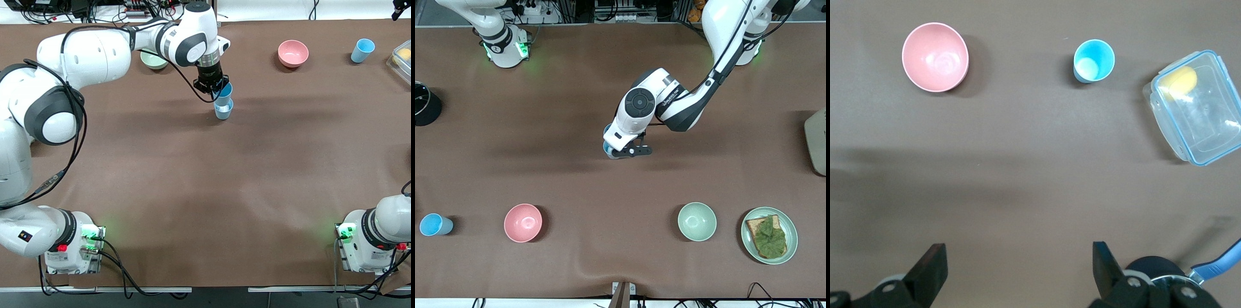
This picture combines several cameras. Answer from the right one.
The pink bowl at (935, 58) has a width of 134 millimeters.
The pink bowl at (935, 58) is at a depth of 537 millimeters.
